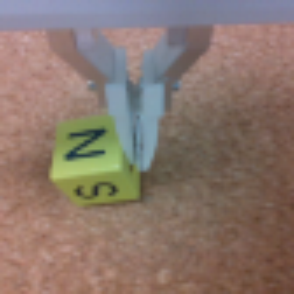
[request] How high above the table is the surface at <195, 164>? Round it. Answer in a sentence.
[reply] Relative to the table, the height of the surface at <195, 164> is 0 centimetres.
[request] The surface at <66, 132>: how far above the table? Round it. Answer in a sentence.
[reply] Relative to the table, the height of the surface at <66, 132> is 4 centimetres.
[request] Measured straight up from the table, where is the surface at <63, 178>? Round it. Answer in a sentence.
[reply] Measured up from the table, the surface at <63, 178> is at 4 centimetres.
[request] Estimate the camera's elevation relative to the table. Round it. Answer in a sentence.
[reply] The camera is 18 centimetres above the table.
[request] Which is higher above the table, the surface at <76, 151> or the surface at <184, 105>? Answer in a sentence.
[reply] Of the surface at <76, 151> and the surface at <184, 105>, the surface at <76, 151> is higher.
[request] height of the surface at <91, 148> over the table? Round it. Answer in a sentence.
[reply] Measured up from the table, the surface at <91, 148> is at 4 centimetres.
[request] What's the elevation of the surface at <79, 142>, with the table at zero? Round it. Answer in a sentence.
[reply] Measured up from the table, the surface at <79, 142> is at 4 centimetres.
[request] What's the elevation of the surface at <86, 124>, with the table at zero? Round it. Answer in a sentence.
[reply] Relative to the table, the height of the surface at <86, 124> is 4 centimetres.
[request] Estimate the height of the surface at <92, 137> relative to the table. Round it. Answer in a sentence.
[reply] Measured up from the table, the surface at <92, 137> is at 4 centimetres.
